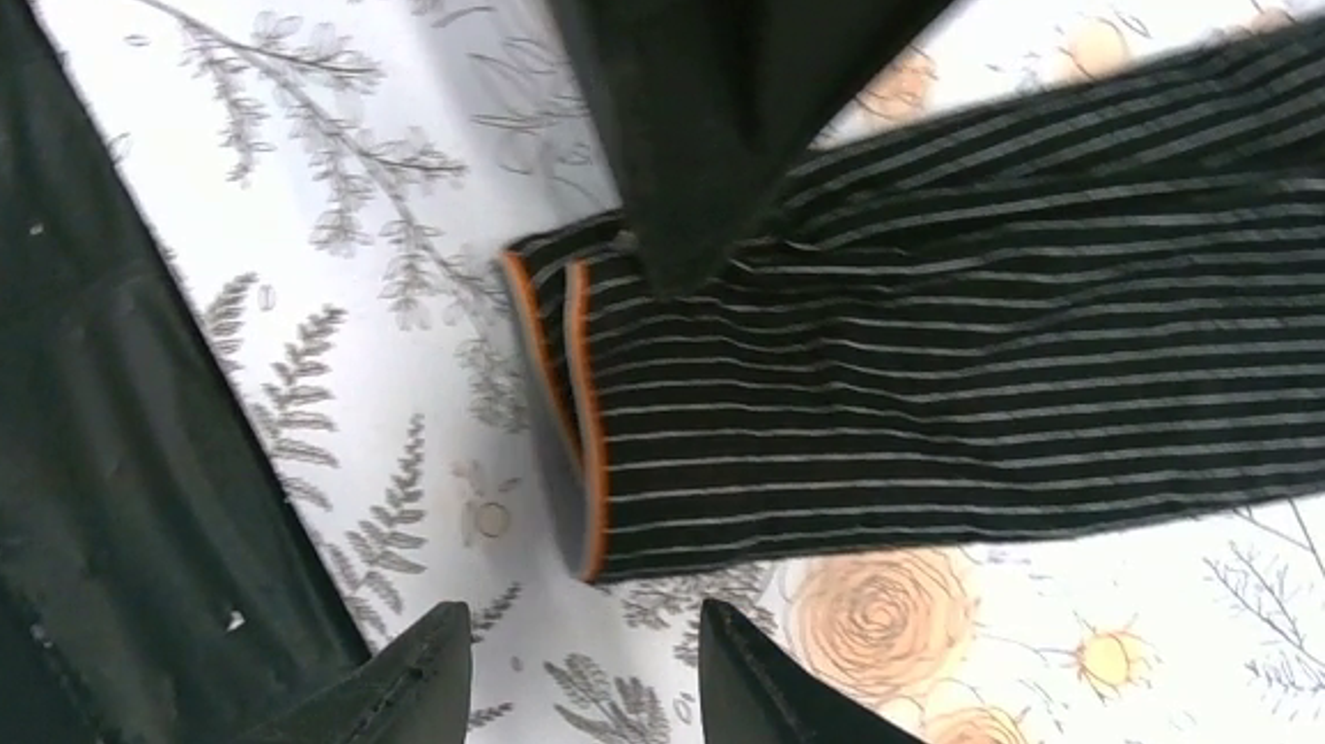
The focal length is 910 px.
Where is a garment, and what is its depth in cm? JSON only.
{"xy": [1032, 318], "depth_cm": 18.0}
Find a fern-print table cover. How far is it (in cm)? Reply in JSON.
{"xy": [331, 122], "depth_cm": 18.9}
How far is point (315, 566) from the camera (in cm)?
20.3
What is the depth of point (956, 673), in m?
0.206
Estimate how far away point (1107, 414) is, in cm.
18.4
